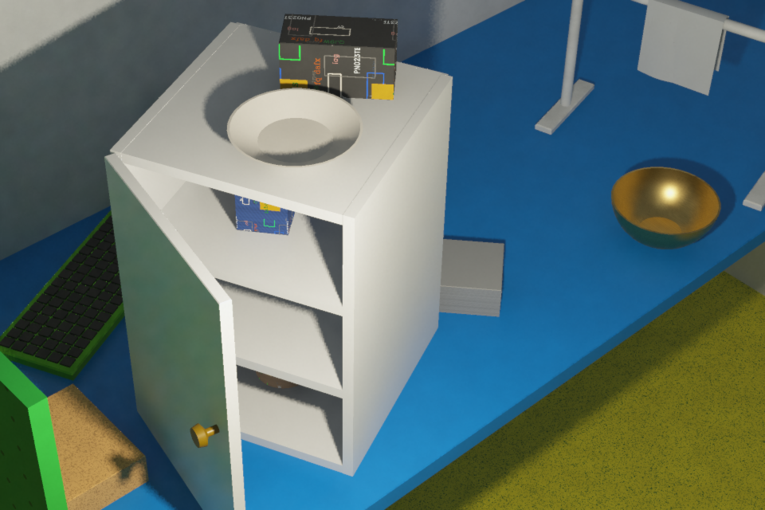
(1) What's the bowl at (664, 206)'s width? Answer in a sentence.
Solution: The breadth of the bowl at (664, 206) is about 0.16 metres.
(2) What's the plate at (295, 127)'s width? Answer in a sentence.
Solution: The breadth of the plate at (295, 127) is about 0.15 metres.
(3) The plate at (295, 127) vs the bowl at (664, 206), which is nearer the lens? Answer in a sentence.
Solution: The nearer to the camera, of the plate at (295, 127) and the bowl at (664, 206), is the plate.
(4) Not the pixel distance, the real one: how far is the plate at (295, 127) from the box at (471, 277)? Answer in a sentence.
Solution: A straight line from the plate at (295, 127) to the box at (471, 277) would be 0.47 metres long.
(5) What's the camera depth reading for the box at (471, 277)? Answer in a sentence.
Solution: The z-distance from the camera to the box at (471, 277) is 2.10 metres.
